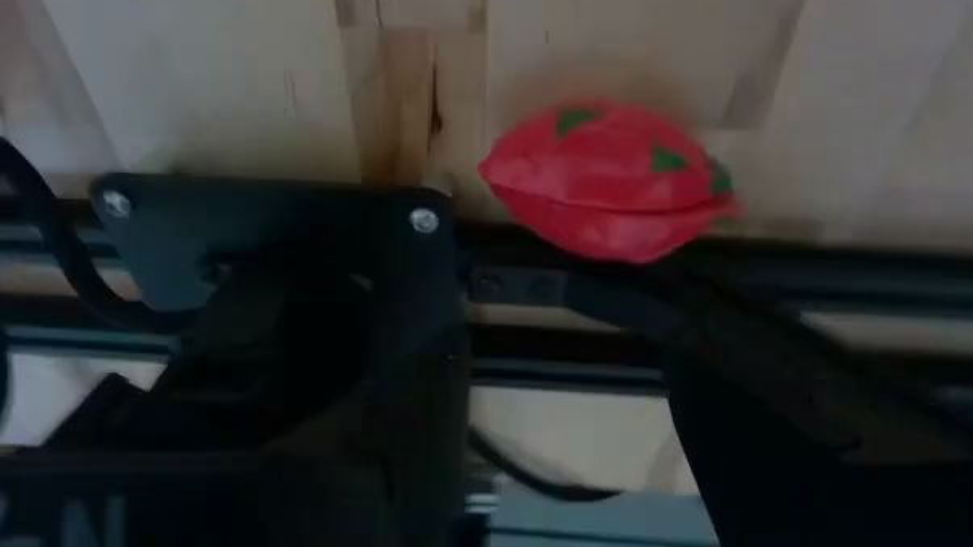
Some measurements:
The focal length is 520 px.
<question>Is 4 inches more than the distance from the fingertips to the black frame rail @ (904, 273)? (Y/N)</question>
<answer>N</answer>
